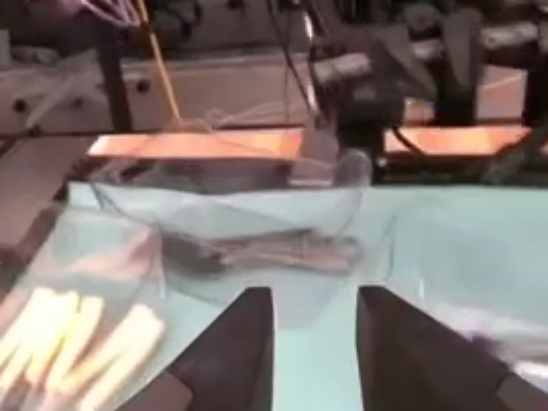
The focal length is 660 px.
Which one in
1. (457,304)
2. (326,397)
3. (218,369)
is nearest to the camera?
(218,369)

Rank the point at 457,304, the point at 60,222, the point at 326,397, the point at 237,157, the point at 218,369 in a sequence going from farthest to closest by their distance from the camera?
the point at 237,157, the point at 60,222, the point at 457,304, the point at 326,397, the point at 218,369

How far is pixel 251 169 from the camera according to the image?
0.835 m

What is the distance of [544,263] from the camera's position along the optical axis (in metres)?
0.658

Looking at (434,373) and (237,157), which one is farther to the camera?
(237,157)

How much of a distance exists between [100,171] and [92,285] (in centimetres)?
22.7

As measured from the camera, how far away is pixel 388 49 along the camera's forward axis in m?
0.504

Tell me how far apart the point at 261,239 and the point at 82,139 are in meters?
2.372

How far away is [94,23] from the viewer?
2202 mm

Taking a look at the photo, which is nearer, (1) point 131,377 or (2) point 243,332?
(2) point 243,332

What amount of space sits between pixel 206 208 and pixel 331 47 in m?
0.313

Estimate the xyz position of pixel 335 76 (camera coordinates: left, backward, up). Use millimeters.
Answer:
(-48, -530, 104)

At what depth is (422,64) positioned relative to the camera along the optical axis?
0.507m

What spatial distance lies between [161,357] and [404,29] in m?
0.350

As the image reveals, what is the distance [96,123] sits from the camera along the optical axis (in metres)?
3.025

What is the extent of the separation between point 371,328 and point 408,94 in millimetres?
448

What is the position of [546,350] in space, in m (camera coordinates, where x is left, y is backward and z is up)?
(-0.229, -0.561, -0.122)

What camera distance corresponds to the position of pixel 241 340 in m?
0.083

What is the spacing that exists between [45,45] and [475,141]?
2390mm

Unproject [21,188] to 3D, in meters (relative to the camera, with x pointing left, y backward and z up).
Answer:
(1.015, -2.606, 0.069)

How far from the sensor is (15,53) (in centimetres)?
286.1

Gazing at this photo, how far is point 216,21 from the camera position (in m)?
3.761

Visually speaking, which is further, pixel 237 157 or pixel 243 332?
pixel 237 157
